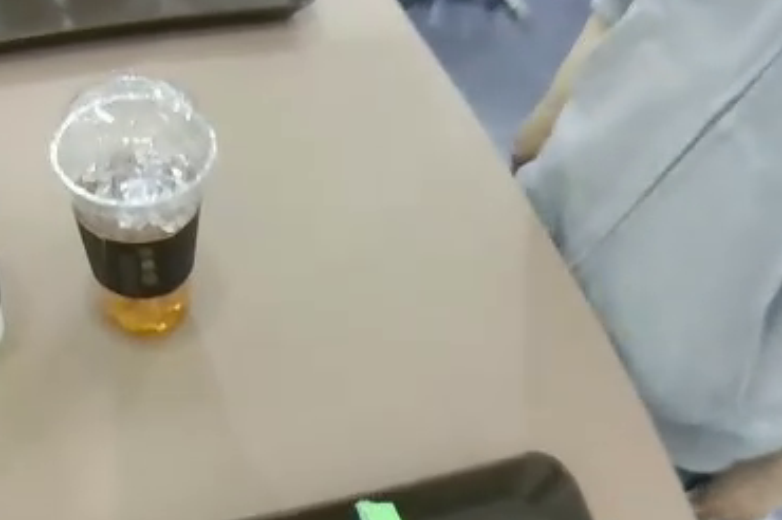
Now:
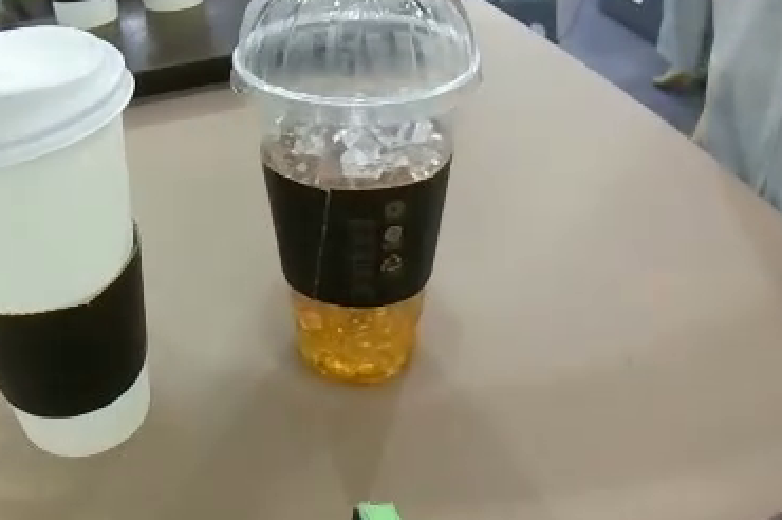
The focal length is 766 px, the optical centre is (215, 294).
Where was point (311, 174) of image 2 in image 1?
[94, 227]
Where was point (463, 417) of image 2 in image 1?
[206, 370]
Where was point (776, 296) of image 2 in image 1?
[500, 308]
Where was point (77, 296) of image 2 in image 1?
out of view
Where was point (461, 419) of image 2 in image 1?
[204, 371]
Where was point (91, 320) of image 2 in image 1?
out of view
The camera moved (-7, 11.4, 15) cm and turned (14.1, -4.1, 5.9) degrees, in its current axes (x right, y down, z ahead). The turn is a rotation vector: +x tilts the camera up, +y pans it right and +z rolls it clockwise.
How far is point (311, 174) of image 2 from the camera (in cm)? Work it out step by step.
In image 1: (94, 227)
Lens distortion: small
Corrected for the turn = (94, 227) rotated by (-14.1, 4.1, -5.9) degrees = (152, 426)
Parallax in y = 426 - 174 = 252 px
Pixels from centre = 426 - 294 = 132 px
Depth = (focal length * move down - pixels from centre * move ahead) / parallax = (766 * 11.4 - 132 * 15) / 252 = (8732.4 - 1980) / 252 = 6752.4 / 252 = 26.8 cm
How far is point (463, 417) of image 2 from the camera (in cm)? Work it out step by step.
In image 1: (206, 370)
Lens distortion: too large to triangulate
Estimated depth ~ 32.2 cm
